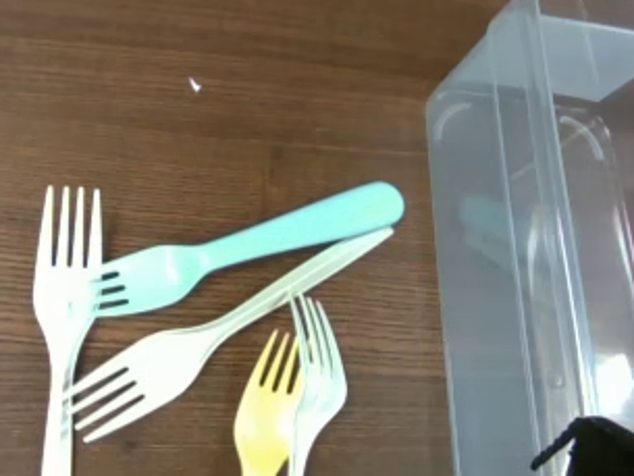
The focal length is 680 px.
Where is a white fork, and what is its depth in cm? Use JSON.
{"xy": [63, 289], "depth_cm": 27.3}
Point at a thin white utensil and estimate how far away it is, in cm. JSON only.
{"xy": [140, 379], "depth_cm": 26.9}
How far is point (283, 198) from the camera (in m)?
0.313
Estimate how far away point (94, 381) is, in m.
0.262
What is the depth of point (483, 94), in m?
0.292
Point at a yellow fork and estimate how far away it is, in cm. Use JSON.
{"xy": [265, 416], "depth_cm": 27.5}
